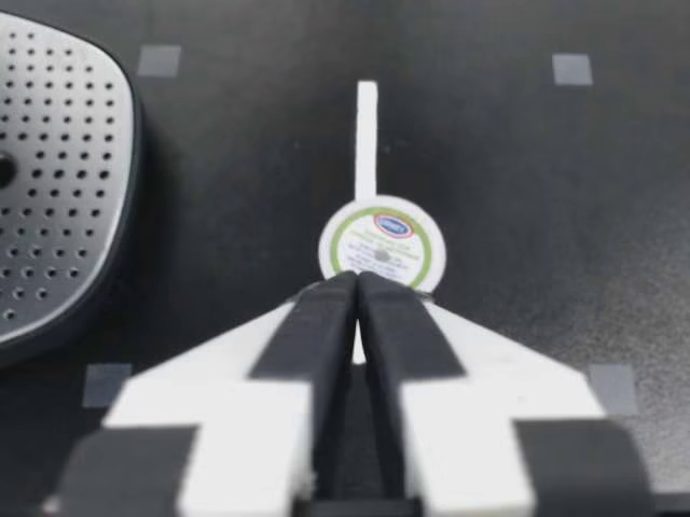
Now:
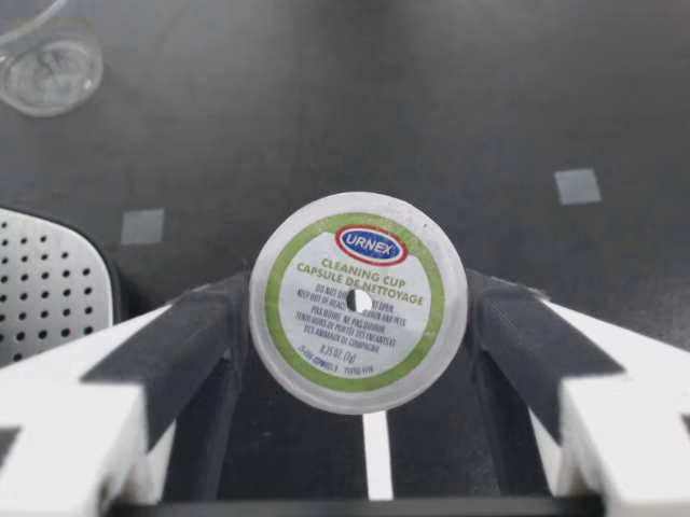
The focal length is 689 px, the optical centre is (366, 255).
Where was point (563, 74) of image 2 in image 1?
out of view
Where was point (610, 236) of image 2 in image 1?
[596, 117]
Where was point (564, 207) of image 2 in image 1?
[557, 87]
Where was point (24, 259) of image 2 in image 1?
[45, 72]
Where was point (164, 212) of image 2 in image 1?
[181, 49]
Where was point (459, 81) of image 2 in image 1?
out of view
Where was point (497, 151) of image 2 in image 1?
[502, 29]
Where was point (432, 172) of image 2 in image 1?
[439, 42]
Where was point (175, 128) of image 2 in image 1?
out of view
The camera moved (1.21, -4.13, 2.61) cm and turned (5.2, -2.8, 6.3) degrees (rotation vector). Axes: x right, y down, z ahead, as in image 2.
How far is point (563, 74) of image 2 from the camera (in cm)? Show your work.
Match in image 1: out of view, so can't triangulate
Depth ≈ 35.2 cm
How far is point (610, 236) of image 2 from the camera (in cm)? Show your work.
Match in image 1: (596, 117)
Lens distortion: small
Without the rotation = (596, 117) rotated by (-5.2, 2.8, -6.3) degrees = (617, 153)
Parallax in y = 153 - 236 = -83 px
Pixels from centre = 153 - 255 = -102 px
Depth = (focal length · move down - pixels from centre · move ahead) / parallax = (689 · (-4.13) - (-102) · 2.61) / (-83) = (-2845.57 - (-266.22)) / (-83) = -2579.35 / (-83) = 31.1 cm
